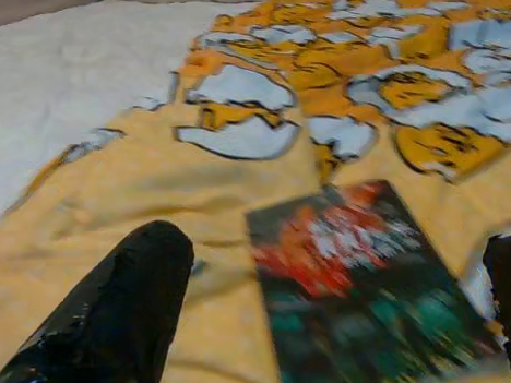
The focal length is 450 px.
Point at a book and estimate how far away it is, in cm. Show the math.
Location: (364, 291)
Endpoints: (269, 318), (443, 265)
Size in pixels = √((443 - 269)² + (318 - 265)²) = 182 px
Physical size ≈ 13.3 cm
Distance from the camera = focal length · physical size / size in pixels = 450 · 13.3 / 182 = 32.9 cm
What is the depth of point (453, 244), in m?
0.356
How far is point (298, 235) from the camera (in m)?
0.374
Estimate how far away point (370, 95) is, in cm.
63.9
